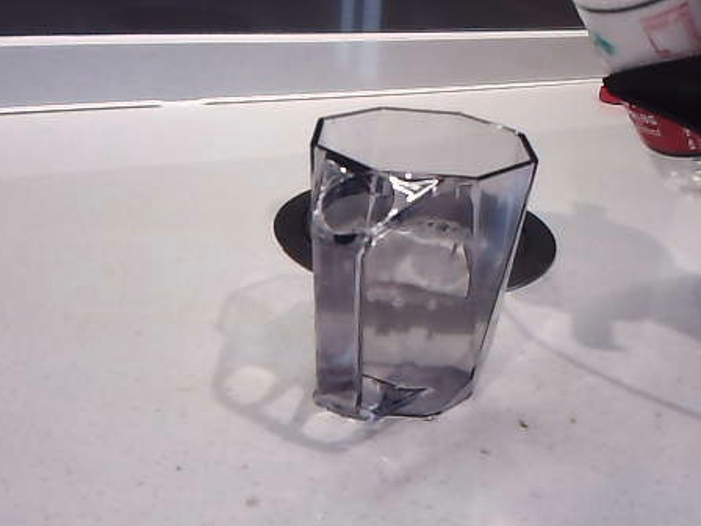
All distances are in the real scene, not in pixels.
Q1. Point 71,493 is how far from point 32,172? A rough figure will do. Spell it out.
A1. three hundred twelve millimetres

Q2. What's the as-the-crow-flies distance from point 529,343 to point 650,351? A rough figure will do. Spell it out.
A2. fifty-seven millimetres

Q3. Along the viewing direction, how far away is point 32,172? A rough figure will do. Spell it out.
A3. four hundred ninety-two millimetres

